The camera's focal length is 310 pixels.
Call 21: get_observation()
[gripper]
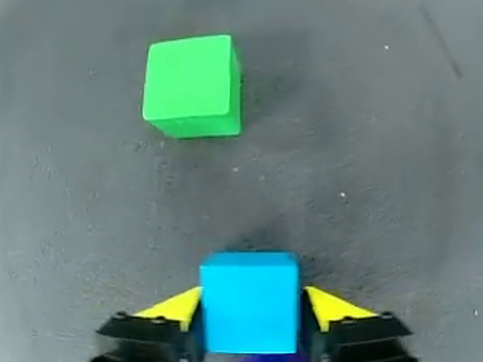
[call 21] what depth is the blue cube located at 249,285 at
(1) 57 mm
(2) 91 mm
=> (2)
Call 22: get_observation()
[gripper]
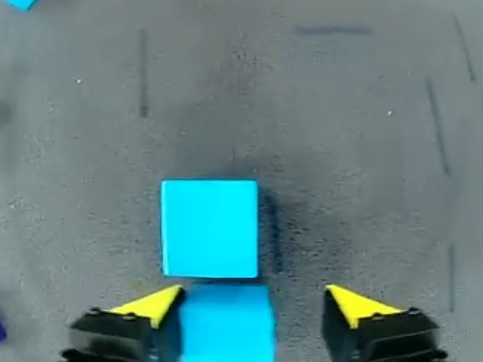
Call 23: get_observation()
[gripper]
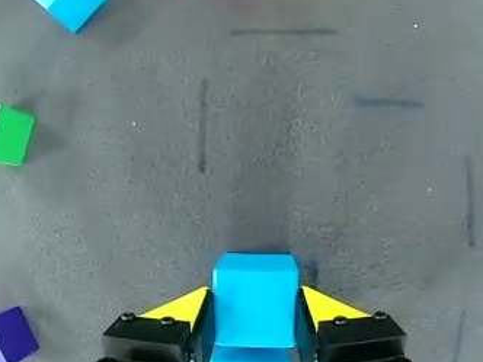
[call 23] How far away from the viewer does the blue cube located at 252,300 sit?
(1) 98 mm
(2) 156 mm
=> (1)
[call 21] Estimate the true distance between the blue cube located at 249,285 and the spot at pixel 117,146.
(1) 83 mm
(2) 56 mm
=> (1)
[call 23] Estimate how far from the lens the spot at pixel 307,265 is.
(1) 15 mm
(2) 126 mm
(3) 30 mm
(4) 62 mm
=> (2)
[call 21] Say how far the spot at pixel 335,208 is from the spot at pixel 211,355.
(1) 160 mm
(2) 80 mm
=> (2)
